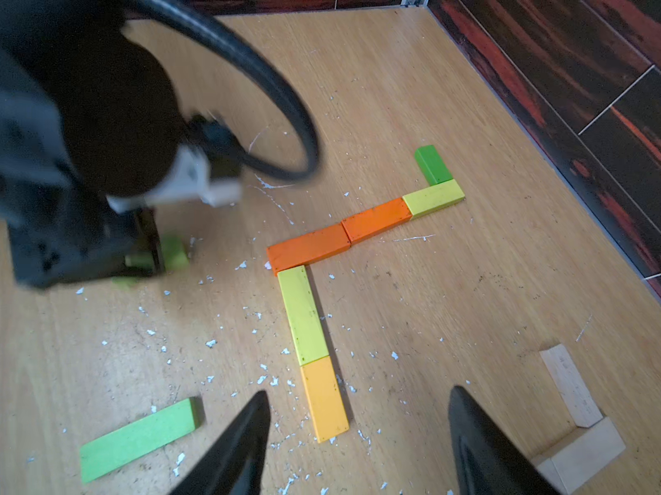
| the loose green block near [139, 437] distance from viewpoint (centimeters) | 22 |
